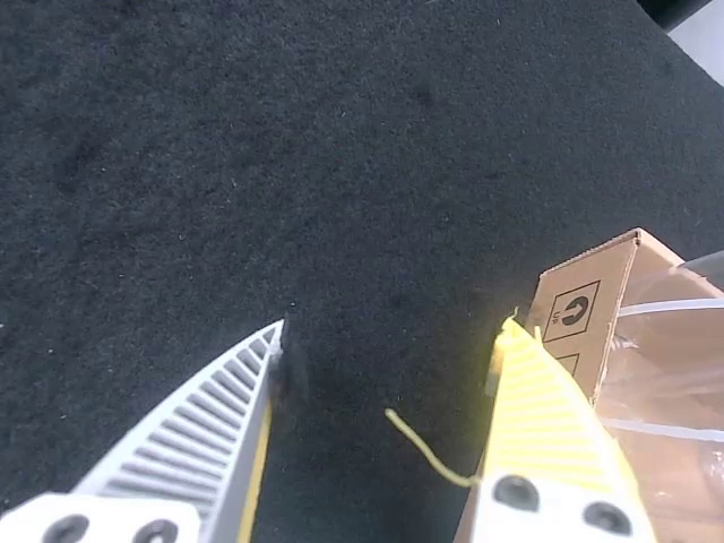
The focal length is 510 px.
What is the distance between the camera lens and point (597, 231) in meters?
0.249

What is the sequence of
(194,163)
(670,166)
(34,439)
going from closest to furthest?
(34,439) → (194,163) → (670,166)

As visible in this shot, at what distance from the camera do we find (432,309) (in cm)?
20.2

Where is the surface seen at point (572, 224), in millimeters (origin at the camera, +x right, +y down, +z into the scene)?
(107, -19, 245)

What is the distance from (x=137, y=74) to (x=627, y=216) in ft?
0.767

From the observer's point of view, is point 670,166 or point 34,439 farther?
point 670,166

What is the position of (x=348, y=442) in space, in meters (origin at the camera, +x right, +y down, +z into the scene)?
(0.000, 0.060, 0.174)

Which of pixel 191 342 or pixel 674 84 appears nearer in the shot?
pixel 191 342

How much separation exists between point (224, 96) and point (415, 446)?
0.150 meters

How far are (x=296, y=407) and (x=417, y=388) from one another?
0.152 ft

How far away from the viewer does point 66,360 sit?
15.3cm

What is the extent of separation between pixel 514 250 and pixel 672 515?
11.6 cm

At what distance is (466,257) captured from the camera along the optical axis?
21.6cm

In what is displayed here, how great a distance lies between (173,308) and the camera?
16.8 cm

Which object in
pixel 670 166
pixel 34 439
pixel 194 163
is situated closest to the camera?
pixel 34 439

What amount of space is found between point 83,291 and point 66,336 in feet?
0.048

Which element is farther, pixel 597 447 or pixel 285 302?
pixel 285 302

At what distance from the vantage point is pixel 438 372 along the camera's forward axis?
19.4cm

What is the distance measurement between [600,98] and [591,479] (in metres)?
0.259

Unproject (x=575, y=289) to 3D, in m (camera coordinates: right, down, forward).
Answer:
(0.087, 0.009, 0.198)

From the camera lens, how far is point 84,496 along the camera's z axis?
76mm

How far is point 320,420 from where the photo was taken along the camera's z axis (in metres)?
0.173

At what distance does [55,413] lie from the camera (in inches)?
5.80
